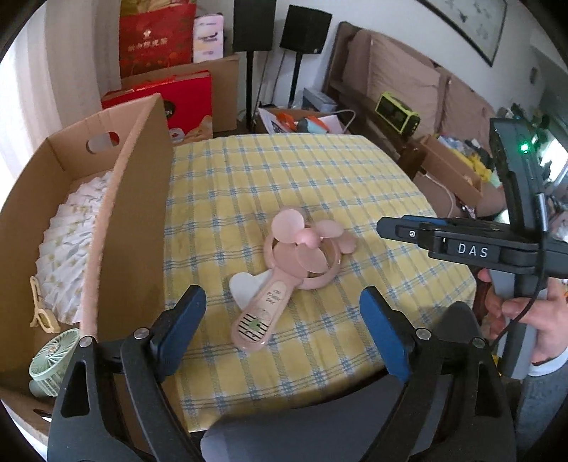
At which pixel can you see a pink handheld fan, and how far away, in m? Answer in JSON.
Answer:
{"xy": [284, 270], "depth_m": 0.212}

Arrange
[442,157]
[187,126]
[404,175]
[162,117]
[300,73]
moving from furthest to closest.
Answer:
[300,73] > [442,157] > [187,126] > [404,175] > [162,117]

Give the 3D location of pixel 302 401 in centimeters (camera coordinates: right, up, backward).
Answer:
(1.7, -14.9, -14.6)

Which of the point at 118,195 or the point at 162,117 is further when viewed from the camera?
the point at 162,117

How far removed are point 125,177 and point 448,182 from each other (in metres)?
1.033

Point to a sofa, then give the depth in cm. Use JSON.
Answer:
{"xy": [408, 82], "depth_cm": 74.4}

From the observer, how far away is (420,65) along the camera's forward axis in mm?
731

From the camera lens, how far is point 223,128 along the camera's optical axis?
684 mm

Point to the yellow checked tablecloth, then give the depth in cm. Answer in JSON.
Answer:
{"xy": [284, 178], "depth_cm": 31.7}

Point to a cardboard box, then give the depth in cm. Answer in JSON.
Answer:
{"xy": [131, 199], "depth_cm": 14.5}

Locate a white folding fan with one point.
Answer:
[71,245]

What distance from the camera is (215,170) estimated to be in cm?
30.3

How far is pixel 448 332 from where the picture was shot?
6.33 inches

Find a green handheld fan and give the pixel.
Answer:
(50,363)

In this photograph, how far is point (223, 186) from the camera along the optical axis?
288 millimetres

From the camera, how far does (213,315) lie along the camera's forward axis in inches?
7.33

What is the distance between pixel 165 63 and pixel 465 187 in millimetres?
1177

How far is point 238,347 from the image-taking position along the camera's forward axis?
0.520 feet

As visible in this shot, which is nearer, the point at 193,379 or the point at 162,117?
the point at 193,379

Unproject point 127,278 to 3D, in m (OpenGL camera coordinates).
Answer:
(-0.105, -0.033, -0.118)

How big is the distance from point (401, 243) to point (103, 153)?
486 mm

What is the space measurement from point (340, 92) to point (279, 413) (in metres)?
1.076

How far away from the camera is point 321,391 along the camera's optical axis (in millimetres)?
154
